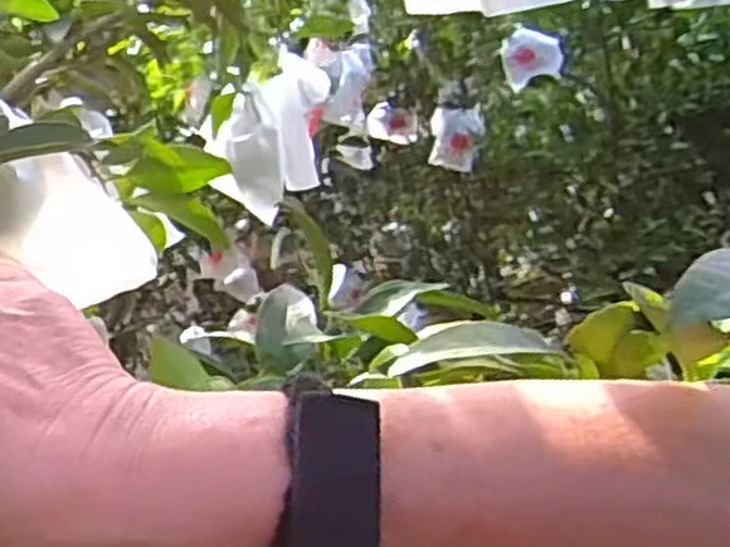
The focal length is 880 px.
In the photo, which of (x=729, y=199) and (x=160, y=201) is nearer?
(x=160, y=201)

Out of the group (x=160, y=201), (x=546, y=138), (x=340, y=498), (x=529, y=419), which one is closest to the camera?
(x=340, y=498)

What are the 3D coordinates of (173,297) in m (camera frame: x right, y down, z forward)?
(-0.594, 0.077, 2.674)

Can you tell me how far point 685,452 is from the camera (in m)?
0.252

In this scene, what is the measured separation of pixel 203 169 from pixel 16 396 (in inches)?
9.89

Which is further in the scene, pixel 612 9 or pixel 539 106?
pixel 539 106

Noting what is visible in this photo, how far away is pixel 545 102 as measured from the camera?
7.645ft

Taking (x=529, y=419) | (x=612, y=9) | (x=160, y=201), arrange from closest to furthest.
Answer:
(x=529, y=419) < (x=160, y=201) < (x=612, y=9)

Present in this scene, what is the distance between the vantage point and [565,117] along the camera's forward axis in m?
2.295

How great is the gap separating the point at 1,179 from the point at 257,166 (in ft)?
2.002

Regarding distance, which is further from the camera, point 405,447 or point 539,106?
point 539,106

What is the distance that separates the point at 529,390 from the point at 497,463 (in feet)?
0.097

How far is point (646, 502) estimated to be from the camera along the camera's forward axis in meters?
0.245

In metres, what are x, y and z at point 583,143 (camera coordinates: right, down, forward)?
(0.508, -0.318, 2.279)

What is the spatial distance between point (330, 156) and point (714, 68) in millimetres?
906

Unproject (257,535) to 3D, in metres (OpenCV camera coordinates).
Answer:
(-0.028, 0.067, 0.230)

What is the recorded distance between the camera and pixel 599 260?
7.065 ft

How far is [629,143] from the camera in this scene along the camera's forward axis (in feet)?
7.138

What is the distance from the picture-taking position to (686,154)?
2.309 metres

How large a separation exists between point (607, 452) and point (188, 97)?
1.555 m

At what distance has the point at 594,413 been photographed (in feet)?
0.839

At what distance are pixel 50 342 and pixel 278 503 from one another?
0.084m

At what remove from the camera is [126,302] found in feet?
7.736
